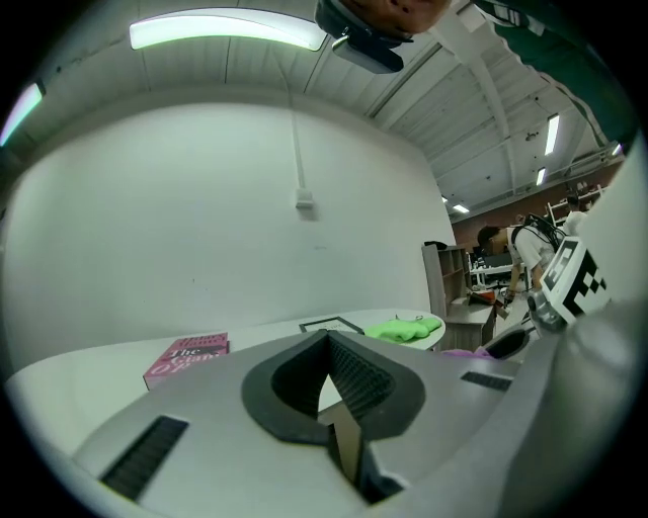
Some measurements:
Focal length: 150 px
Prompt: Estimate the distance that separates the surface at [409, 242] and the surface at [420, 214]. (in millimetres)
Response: 390

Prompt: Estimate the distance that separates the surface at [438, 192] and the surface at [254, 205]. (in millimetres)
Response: 2111

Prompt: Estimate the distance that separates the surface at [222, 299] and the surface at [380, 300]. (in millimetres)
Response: 790

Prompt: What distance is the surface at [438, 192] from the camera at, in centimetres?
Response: 159.2

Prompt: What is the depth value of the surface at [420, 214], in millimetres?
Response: 1216

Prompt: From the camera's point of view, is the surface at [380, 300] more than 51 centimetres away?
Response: Yes.

